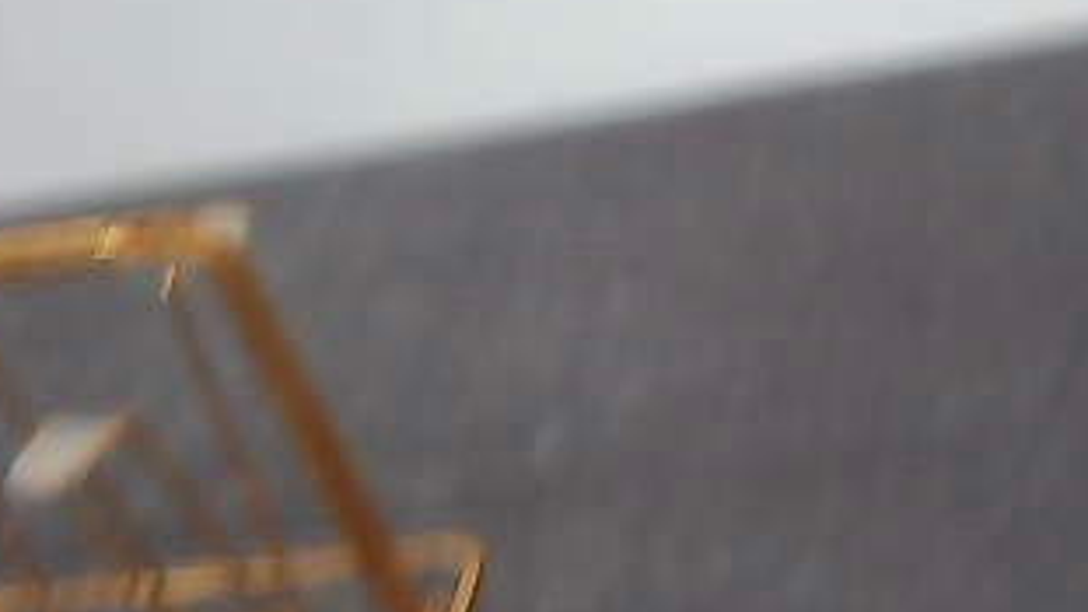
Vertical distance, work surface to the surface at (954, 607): 0 mm.
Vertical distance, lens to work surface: 334 mm.
